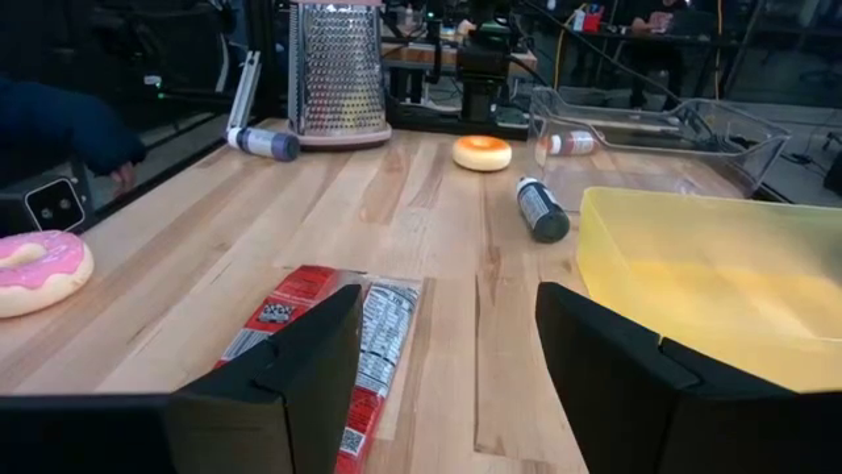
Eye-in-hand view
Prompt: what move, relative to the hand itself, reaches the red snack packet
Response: left 3.5cm / down 10.9cm / forward 14.7cm

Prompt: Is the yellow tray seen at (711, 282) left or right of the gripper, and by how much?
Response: right 24.9cm

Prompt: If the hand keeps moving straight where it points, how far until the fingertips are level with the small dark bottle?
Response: 30.0cm

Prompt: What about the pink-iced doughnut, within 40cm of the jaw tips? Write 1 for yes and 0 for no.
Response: 1

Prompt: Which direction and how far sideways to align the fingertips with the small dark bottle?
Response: right 10.8cm

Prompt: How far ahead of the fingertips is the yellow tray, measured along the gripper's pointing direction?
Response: 24.5cm

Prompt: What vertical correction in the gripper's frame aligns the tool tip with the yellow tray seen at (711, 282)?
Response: down 11.8cm

